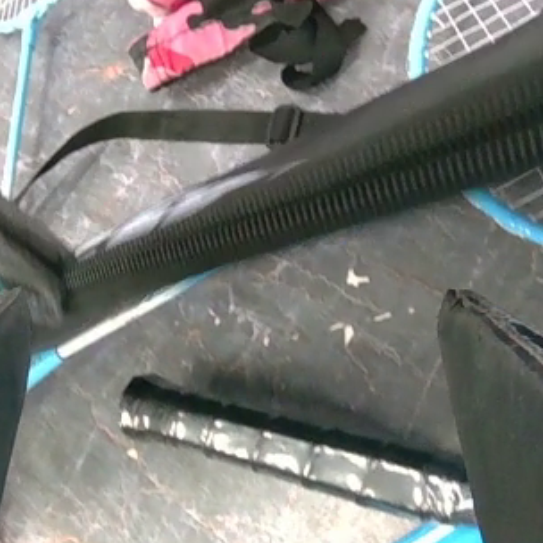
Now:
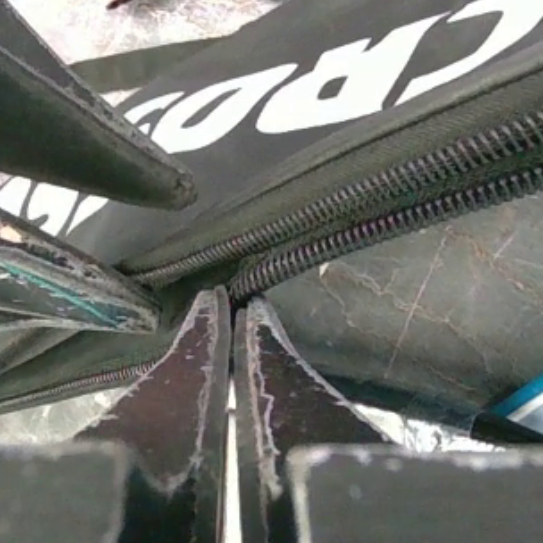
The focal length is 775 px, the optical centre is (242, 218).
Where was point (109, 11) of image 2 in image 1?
[152, 93]
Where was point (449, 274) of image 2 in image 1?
hidden
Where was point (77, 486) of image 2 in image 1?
on the gripper
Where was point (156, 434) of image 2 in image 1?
on the gripper
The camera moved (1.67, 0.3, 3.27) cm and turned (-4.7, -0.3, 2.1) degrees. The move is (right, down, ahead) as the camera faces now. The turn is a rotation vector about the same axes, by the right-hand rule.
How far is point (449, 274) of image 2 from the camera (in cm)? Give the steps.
In image 1: hidden, so can't triangulate
Depth ≈ 27.7 cm
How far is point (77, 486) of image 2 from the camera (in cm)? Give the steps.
In image 1: it moves with the camera, so can't triangulate
Depth ≈ 3.4 cm
